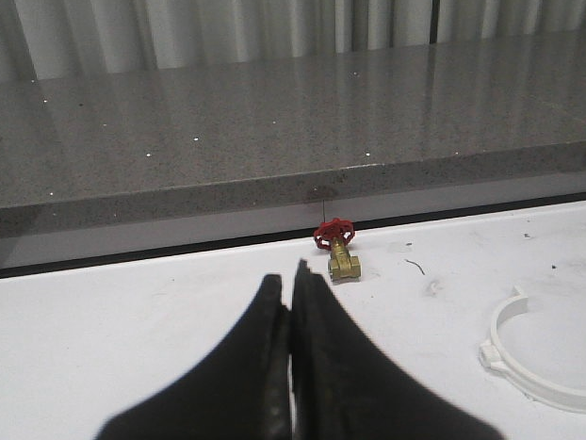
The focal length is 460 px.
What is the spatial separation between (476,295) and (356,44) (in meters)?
0.833

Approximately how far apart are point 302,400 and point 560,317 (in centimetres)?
46.0

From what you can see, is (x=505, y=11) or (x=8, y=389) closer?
(x=8, y=389)

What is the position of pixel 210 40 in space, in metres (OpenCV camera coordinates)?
(-0.197, -0.429, 1.097)

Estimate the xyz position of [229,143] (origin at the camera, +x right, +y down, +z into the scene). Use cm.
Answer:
(-9.2, -11.1, 66.7)

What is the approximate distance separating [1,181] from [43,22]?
0.580 meters

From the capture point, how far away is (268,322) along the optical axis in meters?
0.096

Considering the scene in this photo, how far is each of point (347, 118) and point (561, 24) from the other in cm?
82.9

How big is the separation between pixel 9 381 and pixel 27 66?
886 mm

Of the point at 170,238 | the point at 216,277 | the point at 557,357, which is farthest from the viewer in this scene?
the point at 170,238

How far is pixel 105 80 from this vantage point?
1031 mm

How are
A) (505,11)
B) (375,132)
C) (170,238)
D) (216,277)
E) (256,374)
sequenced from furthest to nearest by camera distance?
(505,11), (375,132), (170,238), (216,277), (256,374)

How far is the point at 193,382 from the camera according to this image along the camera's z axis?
72 millimetres

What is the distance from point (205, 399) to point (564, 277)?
0.546 m

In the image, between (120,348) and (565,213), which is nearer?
(120,348)

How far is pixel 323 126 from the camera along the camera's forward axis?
27.39 inches

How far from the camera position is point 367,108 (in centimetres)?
75.3

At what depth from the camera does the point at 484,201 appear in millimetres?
631

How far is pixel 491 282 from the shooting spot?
51.5cm

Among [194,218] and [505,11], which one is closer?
[194,218]

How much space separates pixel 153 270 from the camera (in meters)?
0.575

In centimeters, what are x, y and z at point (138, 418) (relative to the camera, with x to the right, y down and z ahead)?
(-2.0, 2.6, 6.2)

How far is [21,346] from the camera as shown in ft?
1.578
